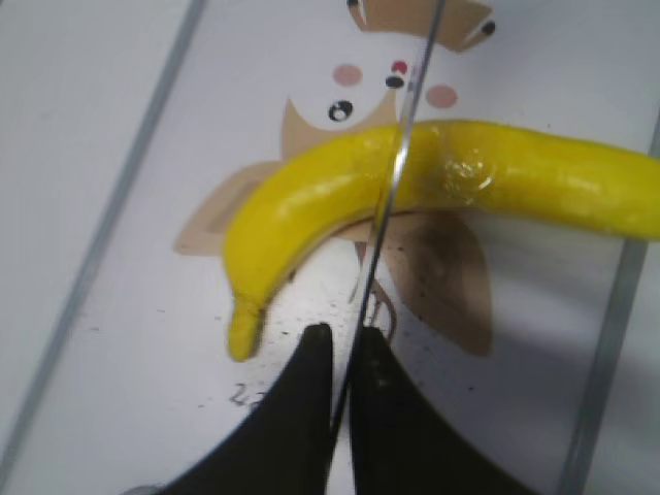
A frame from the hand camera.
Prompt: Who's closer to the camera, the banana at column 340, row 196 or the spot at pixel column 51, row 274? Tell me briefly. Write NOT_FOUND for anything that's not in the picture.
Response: Closer: the banana at column 340, row 196

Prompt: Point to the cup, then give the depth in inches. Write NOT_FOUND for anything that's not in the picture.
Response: NOT_FOUND

